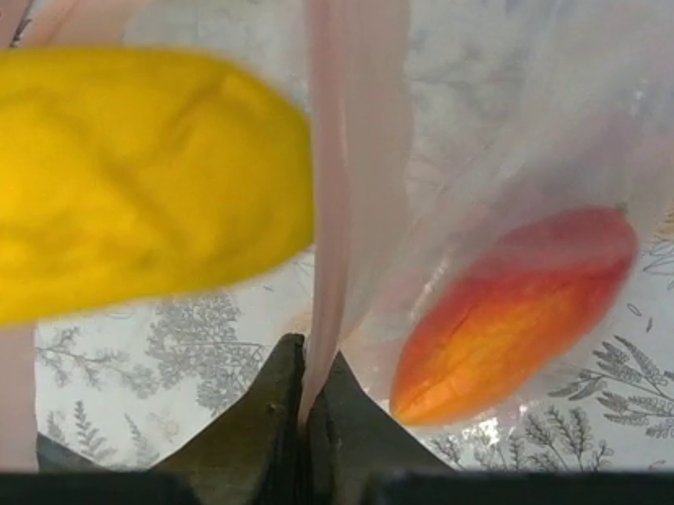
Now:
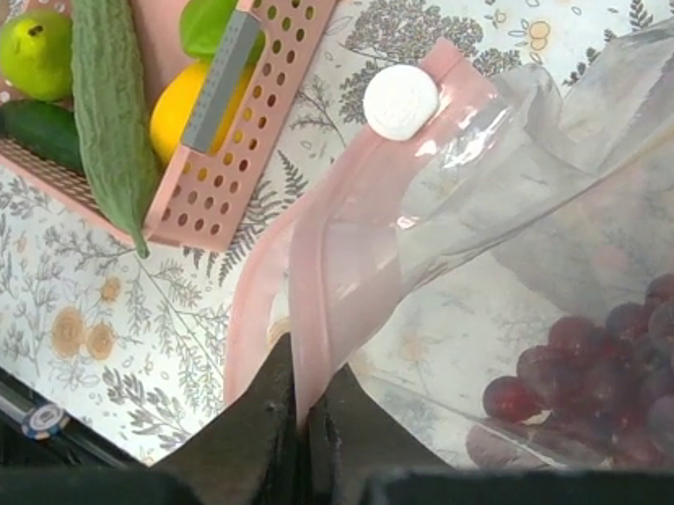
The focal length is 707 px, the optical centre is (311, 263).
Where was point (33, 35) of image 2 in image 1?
out of view
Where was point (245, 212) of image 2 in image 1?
out of view
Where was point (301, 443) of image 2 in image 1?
on the gripper
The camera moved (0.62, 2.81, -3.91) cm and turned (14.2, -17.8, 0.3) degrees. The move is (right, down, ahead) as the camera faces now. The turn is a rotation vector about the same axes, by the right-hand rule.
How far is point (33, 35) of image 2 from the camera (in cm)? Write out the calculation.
Same point in image 1: out of view, so can't triangulate
Depth ≈ 52.7 cm
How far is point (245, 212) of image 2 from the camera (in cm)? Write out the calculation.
Same point in image 1: out of view, so can't triangulate
Depth ≈ 46.9 cm
